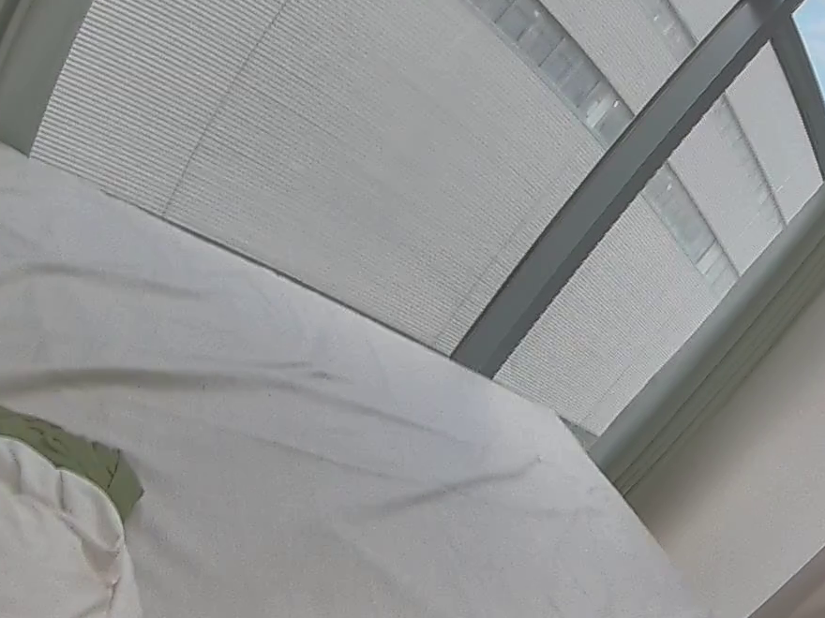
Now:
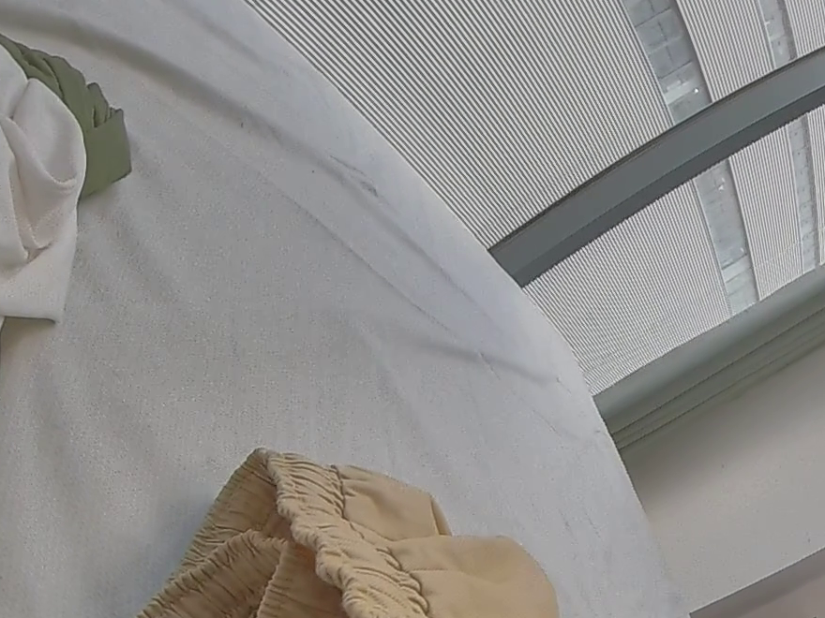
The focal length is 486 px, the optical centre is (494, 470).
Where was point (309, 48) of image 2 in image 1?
[241, 239]
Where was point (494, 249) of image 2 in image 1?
[458, 349]
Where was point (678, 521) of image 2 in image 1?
[709, 534]
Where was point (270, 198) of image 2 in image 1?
[241, 445]
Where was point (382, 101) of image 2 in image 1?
[317, 262]
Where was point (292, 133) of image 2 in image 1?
[243, 364]
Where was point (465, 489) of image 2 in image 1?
[443, 616]
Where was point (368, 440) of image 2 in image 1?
[355, 611]
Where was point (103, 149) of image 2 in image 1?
[122, 491]
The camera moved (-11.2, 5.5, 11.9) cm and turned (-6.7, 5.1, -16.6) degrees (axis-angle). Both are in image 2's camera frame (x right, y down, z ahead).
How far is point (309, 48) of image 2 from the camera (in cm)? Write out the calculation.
In image 1: (241, 239)
Lens distortion: too large to triangulate
Depth by eye ≈ 80.5 cm
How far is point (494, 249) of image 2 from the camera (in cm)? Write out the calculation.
In image 1: (458, 349)
Lens distortion: too large to triangulate
Depth by eye ≈ 143.0 cm
